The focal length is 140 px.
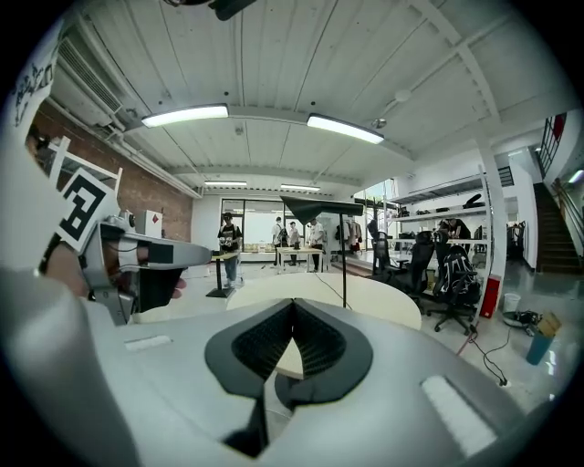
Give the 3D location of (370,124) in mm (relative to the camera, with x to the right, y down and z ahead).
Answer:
(1041, -1498, 1457)

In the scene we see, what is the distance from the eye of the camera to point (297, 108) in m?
1.329

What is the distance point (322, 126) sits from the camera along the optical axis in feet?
4.291

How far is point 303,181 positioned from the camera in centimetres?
348.9

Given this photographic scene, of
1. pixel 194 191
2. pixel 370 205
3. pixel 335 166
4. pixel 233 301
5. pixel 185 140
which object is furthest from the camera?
pixel 370 205

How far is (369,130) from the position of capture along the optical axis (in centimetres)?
130.5

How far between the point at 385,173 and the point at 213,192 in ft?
15.189

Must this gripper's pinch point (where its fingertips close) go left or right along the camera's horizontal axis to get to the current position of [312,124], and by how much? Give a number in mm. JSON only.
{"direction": "right", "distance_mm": 201}

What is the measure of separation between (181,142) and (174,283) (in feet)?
9.529

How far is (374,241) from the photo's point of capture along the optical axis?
184.9 cm

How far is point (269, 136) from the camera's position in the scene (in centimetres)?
188.1

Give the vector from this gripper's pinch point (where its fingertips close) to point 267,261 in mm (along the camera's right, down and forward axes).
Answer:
(-833, 810, 4064)

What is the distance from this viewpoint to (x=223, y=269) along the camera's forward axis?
10.584ft

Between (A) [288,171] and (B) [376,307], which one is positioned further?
(A) [288,171]

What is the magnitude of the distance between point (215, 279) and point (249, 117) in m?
2.824

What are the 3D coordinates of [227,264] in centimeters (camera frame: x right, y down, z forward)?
(-118.6, 54.0, 226.0)

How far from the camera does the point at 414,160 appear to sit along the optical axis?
186.3cm

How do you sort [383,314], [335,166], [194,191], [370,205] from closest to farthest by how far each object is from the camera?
[383,314]
[335,166]
[194,191]
[370,205]

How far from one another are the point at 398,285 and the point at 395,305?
1026 mm

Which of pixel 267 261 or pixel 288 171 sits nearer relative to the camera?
pixel 288 171

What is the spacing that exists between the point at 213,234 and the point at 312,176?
3276 mm

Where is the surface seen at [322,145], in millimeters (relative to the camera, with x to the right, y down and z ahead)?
(472, -1509, 2104)

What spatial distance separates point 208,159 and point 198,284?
2493 mm

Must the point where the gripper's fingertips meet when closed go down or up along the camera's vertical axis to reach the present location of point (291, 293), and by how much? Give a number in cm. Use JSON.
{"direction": "down", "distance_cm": 26.8}

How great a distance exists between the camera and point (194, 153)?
2.104 metres

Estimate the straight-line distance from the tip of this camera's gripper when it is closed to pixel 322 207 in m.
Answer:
0.376

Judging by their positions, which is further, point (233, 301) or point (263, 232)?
point (263, 232)
